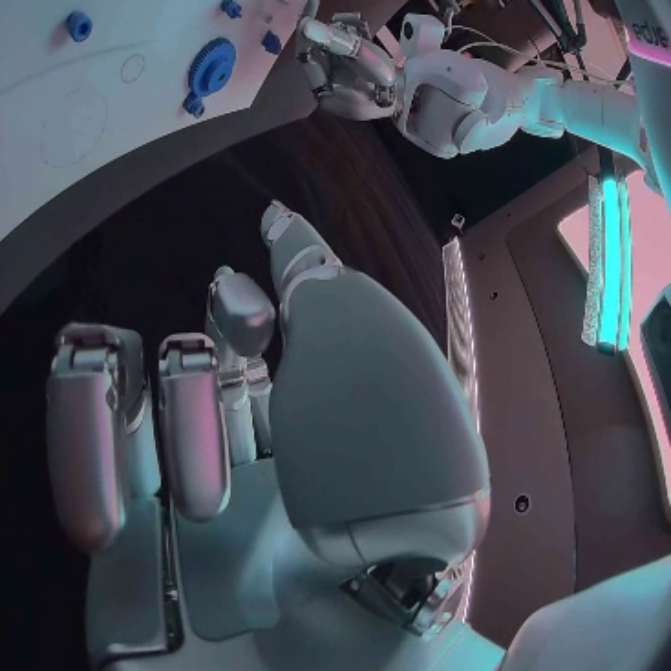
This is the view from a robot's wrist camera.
Q: The surface at column 423, row 267 or the surface at column 141, row 183: which one is farther away from the camera?
1: the surface at column 141, row 183
2: the surface at column 423, row 267
A: 2: the surface at column 423, row 267
Q: The surface at column 445, row 207 or the surface at column 333, row 125: which one is farther away from the camera?
1: the surface at column 333, row 125
2: the surface at column 445, row 207
A: 2: the surface at column 445, row 207
Q: The surface at column 450, row 192 or the surface at column 156, row 70: which one is farther away from the camera?
1: the surface at column 156, row 70
2: the surface at column 450, row 192
A: 2: the surface at column 450, row 192
Q: From the camera, how far is the surface at column 214, row 101?
1: 0.13 m
2: 0.82 m
3: 0.24 m
4: 0.44 m
A: 3: 0.24 m
Q: Find the distance between the surface at column 333, row 125 and the surface at column 445, row 207.
1: 0.32 m
2: 1.50 m
3: 0.70 m
4: 0.15 m
A: 2: 1.50 m
Q: I need the actual distance from the surface at column 450, row 192 to the surface at column 423, row 267, not the on-screen one.
1: 0.60 m
2: 0.96 m
A: 2: 0.96 m
Q: how far is the surface at column 141, row 183 from the surface at column 156, row 70 in real life
1: 0.09 m
2: 0.26 m
3: 0.15 m
A: 3: 0.15 m
